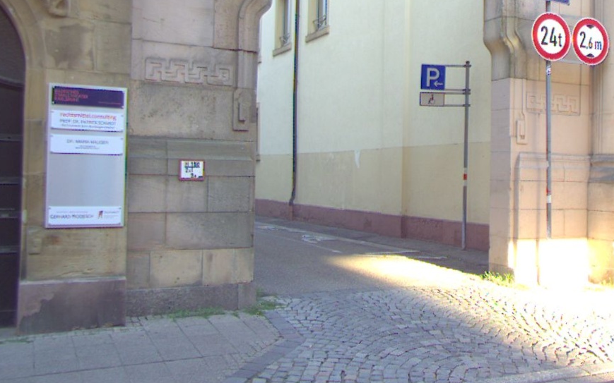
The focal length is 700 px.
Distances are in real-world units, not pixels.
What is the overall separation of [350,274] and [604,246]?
3.27 metres

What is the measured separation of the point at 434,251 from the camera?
10.9 metres

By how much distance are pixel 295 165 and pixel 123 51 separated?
12.3 meters

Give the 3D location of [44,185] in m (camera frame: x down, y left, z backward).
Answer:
(-0.06, 2.21, -6.19)

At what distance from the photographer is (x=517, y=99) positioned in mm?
8615

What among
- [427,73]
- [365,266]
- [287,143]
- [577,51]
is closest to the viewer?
[577,51]

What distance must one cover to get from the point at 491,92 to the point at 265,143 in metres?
12.9

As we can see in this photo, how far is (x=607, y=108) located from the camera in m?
8.69

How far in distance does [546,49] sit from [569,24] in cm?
48

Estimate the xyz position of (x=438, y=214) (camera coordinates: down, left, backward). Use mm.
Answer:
(387, -2370, -12327)

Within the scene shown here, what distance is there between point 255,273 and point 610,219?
4.50 metres

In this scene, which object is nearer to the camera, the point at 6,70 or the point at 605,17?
the point at 6,70

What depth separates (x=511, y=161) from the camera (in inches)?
337

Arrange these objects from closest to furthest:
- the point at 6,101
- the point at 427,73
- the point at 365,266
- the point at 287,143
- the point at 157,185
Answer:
1. the point at 6,101
2. the point at 157,185
3. the point at 365,266
4. the point at 427,73
5. the point at 287,143

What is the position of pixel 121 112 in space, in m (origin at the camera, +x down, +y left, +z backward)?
(-0.69, 1.65, -6.47)

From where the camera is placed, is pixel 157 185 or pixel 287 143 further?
pixel 287 143

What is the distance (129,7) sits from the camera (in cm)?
681

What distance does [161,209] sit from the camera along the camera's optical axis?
6880 millimetres

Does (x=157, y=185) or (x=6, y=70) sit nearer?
(x=6, y=70)

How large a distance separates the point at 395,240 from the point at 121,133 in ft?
22.7

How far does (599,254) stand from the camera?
8.67 meters

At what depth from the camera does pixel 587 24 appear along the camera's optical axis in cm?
858

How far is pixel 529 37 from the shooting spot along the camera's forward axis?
8347 millimetres
